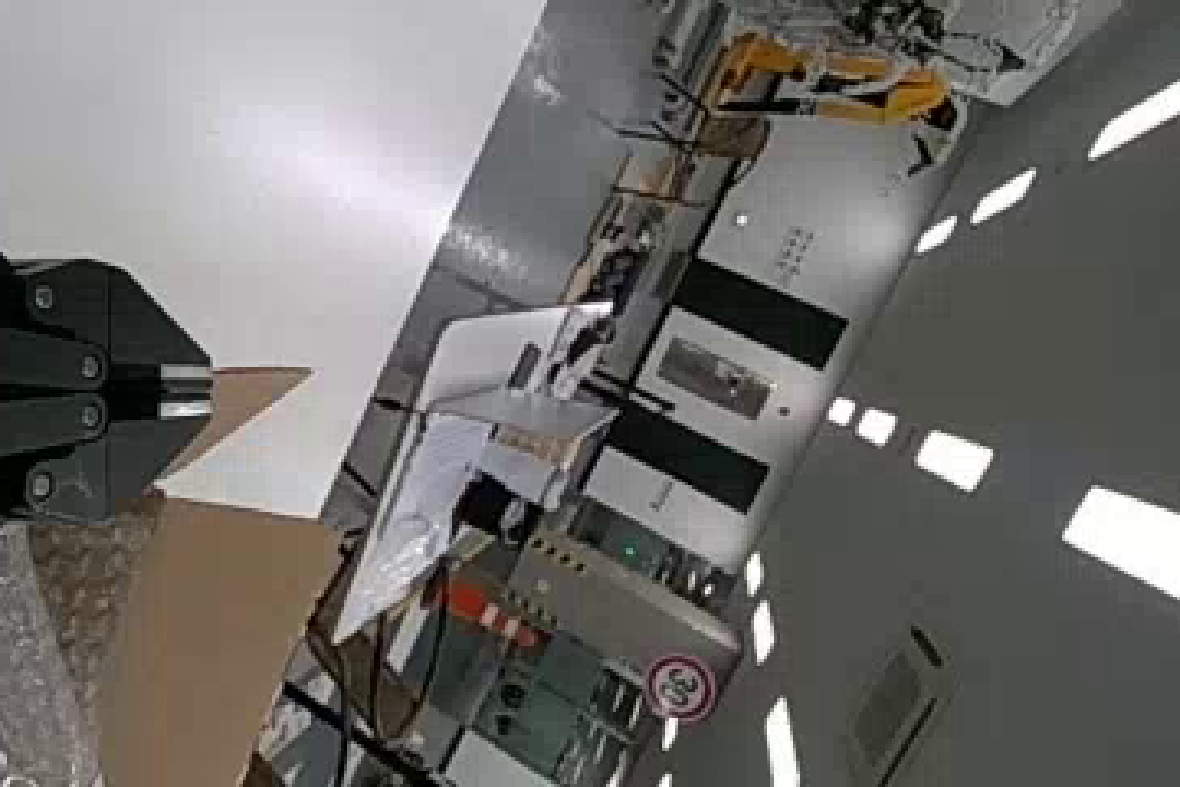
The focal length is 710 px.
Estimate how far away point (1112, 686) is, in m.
2.40
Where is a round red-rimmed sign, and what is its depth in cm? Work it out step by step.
Location: (680, 683)
Endpoints: (647, 686), (716, 686)
Span in the image = 716 - 647 = 69 px
Real span ≈ 44.3 cm
Depth = focal length × real span / span in the image = 710 × 44.3 / 69 = 455.8 cm
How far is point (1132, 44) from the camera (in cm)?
524.2
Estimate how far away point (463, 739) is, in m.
10.71
